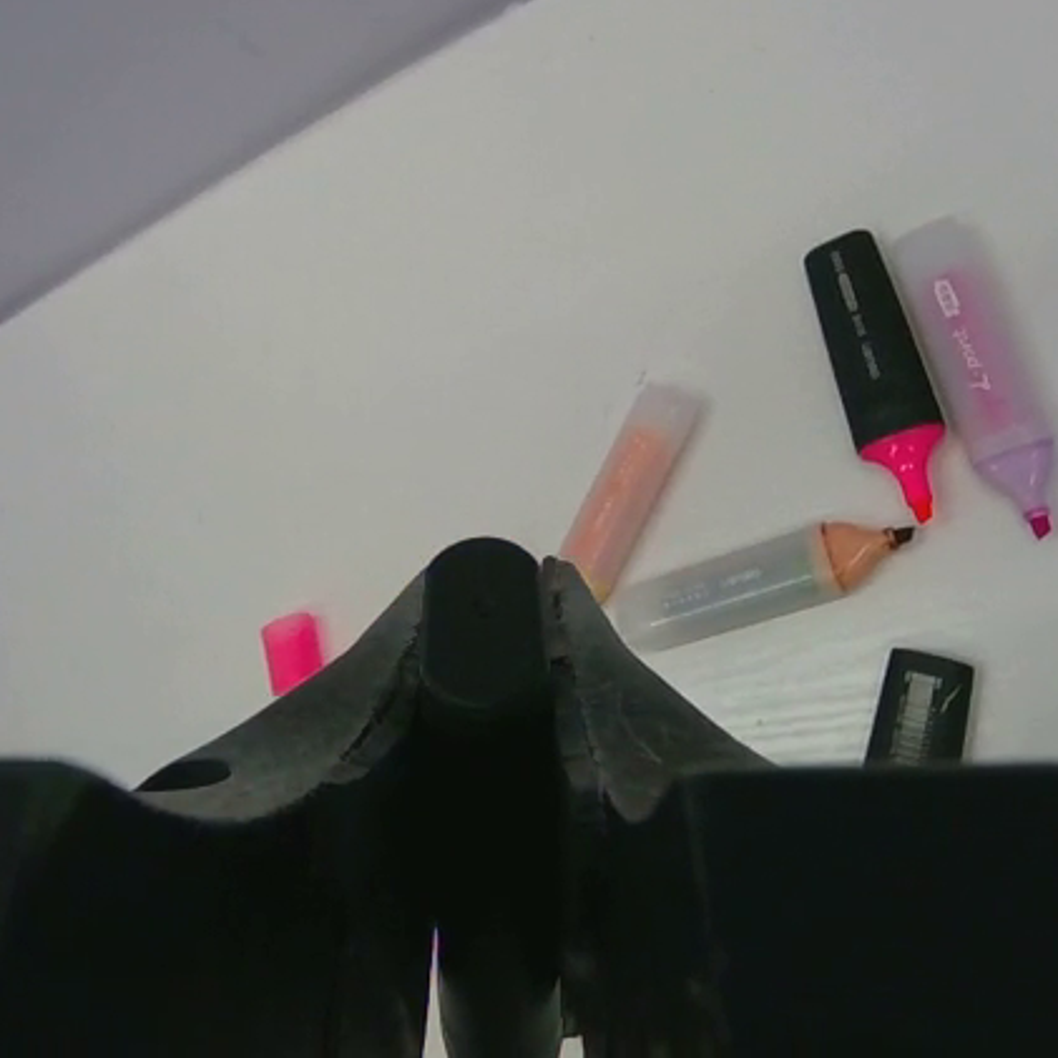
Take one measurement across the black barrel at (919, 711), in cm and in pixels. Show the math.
Actual span ≈ 2.5 cm
Edge pixels: (877, 704), (968, 720)
Apparent span = √((968 - 877)² + (720 - 704)²) = 92 px
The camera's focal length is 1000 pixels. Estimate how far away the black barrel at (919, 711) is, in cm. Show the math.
Distance from the camera = focal length · actual span / apparent span = 1000 · 2.5 / 92 = 27.2 cm
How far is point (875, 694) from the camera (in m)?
0.30
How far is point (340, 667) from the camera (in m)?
0.10
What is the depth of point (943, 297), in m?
0.32
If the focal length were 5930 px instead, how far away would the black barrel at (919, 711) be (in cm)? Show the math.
Distance from the camera = focal length · actual span / apparent span = 5930 · 2.5 / 92 = 161.1 cm
